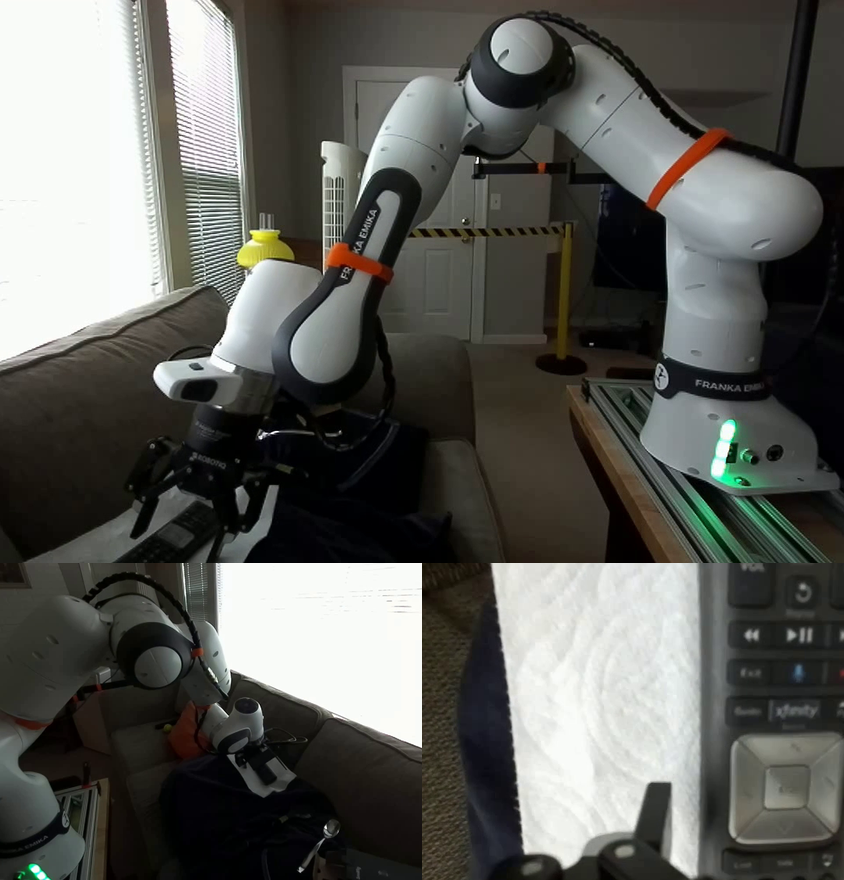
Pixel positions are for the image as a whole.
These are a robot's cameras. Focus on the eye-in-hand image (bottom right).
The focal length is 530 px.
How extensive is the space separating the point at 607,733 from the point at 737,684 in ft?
0.150

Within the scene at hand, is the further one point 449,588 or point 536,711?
point 449,588

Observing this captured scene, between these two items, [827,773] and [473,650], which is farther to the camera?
[473,650]

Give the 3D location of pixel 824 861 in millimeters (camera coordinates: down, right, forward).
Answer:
(43, 58, 153)

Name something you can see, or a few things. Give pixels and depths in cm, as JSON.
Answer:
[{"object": "remote control", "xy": [788, 703], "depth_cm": 13.7}]

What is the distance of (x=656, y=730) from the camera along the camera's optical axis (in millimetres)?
160

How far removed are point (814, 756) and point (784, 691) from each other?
2.2 centimetres

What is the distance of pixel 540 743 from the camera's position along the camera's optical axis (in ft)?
0.545

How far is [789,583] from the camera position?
0.422 feet

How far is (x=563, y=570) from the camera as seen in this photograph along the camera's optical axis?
0.151 m

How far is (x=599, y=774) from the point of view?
6.55 inches

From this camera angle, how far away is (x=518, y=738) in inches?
6.56

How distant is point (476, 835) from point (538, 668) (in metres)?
0.082

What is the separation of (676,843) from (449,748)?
126mm

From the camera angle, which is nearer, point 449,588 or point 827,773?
point 827,773

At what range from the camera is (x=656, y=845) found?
0.124 m

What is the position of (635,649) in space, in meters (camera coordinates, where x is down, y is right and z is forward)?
(-0.021, 0.001, 0.155)

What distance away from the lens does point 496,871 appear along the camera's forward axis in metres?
0.112
